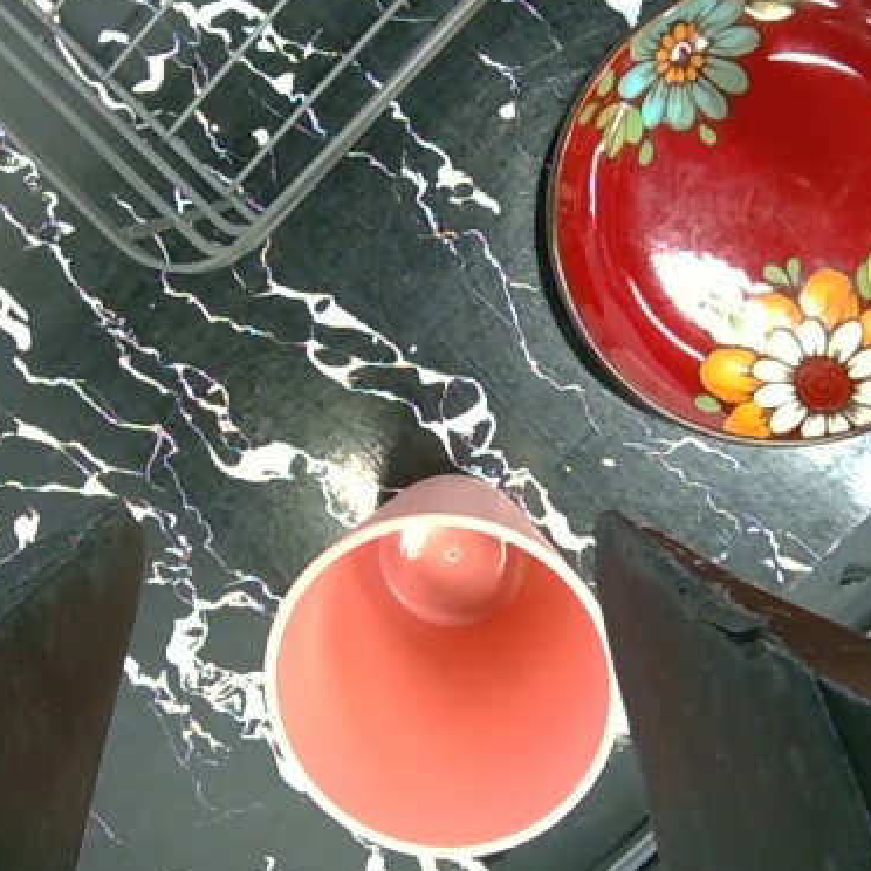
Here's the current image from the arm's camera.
The cup near 439,691 appears at a camera distance of 11.7 inches.
The side of the gripper that the cup near 439,691 is on is the right.
